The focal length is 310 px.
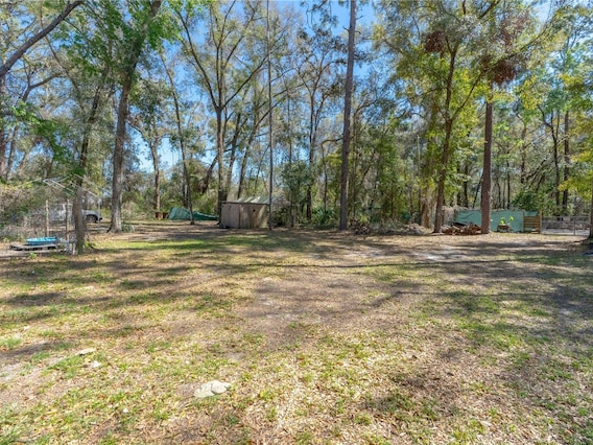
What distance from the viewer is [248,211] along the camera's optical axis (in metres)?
19.1

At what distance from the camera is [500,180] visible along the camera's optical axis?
35840 mm

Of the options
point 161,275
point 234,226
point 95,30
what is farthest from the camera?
point 234,226

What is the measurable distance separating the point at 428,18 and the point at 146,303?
1451 cm

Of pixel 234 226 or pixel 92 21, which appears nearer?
pixel 92 21

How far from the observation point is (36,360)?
2.73 metres

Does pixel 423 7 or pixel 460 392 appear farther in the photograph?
pixel 423 7

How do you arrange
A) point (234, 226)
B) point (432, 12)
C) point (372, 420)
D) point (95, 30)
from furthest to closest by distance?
point (234, 226), point (432, 12), point (95, 30), point (372, 420)

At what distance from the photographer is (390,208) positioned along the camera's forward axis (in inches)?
786

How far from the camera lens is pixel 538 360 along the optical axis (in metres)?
2.70

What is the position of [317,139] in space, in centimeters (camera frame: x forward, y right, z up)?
(2519, 176, 677)

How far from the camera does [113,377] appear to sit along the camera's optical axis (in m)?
2.46

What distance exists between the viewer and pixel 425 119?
1618 cm

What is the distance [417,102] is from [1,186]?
52.5 ft

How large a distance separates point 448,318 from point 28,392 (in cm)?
410

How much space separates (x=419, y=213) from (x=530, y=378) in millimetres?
18773

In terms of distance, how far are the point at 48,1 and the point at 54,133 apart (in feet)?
12.6

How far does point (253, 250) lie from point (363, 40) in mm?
14715

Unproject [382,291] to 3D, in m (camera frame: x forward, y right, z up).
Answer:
(5.00, 1.40, -1.13)

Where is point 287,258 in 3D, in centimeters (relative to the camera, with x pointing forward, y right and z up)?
(818, -23, -95)

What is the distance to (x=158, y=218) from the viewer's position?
30615 mm

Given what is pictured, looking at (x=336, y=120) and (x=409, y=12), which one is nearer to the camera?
(x=409, y=12)

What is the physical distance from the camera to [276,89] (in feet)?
77.4
